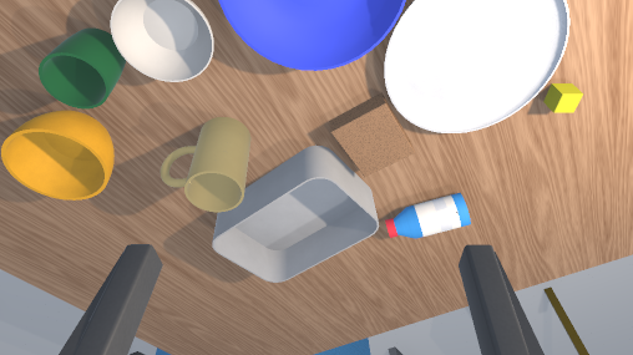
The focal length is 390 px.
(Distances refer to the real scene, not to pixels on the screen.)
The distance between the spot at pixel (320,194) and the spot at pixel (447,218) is 196 millimeters.
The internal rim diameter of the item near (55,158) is 101 millimeters.
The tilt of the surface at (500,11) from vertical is 90°.
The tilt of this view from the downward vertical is 43°.
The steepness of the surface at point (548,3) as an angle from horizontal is 24°.
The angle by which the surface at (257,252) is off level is 90°.
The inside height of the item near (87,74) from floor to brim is 62 millimeters.
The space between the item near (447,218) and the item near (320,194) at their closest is 36 millimeters.
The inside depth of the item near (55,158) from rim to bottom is 56 millimeters.
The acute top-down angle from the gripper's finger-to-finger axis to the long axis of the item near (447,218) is 16°.
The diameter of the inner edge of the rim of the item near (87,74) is 55 millimeters.
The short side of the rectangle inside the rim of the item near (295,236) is 145 millimeters.
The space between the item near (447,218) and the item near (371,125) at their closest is 106 millimeters.
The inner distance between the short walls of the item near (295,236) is 212 millimeters.
